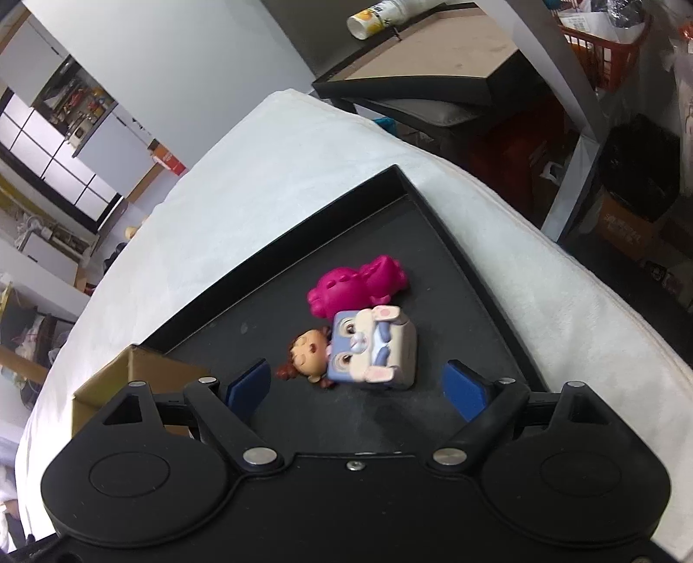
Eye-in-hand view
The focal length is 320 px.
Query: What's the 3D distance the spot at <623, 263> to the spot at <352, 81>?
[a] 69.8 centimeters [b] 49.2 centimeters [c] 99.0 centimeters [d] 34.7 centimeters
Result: [b]
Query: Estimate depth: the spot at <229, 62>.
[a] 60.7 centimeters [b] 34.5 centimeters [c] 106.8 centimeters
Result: [c]
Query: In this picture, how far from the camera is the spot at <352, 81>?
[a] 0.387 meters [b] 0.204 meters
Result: [a]
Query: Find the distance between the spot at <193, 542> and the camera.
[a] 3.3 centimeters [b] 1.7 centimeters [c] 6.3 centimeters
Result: [a]
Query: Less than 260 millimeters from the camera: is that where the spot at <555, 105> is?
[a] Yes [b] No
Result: [b]
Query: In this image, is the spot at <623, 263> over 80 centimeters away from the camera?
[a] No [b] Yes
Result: [a]
